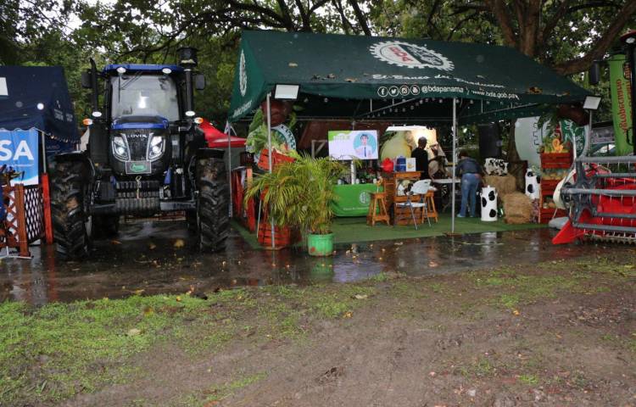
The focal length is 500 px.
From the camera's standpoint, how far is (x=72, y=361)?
3516 mm

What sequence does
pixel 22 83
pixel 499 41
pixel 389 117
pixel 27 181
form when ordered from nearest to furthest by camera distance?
pixel 27 181 < pixel 22 83 < pixel 389 117 < pixel 499 41

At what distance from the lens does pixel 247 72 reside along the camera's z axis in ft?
28.6

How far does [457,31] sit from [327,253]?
15.1 m

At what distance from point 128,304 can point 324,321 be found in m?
1.98

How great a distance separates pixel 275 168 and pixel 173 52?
502 inches

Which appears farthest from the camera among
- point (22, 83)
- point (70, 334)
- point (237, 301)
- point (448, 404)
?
point (22, 83)

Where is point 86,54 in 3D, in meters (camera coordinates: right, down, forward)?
(-9.20, -5.90, 19.84)

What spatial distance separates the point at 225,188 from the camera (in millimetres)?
7305

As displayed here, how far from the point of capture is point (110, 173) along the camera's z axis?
24.4 feet

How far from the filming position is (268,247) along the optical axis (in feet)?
26.3

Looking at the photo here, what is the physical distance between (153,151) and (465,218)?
287 inches

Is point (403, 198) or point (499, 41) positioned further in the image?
point (499, 41)

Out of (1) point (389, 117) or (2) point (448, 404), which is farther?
(1) point (389, 117)

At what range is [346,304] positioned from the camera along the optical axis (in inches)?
187

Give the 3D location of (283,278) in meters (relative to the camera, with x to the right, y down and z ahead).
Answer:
(-0.41, 0.90, 5.98)

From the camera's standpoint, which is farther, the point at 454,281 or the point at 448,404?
the point at 454,281

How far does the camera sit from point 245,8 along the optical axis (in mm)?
15891

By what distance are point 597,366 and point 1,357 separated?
4.12 metres

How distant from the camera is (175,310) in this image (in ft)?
15.3

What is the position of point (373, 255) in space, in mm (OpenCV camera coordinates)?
(820, 770, 7383)

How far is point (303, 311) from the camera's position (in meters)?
4.59

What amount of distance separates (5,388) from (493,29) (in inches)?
839
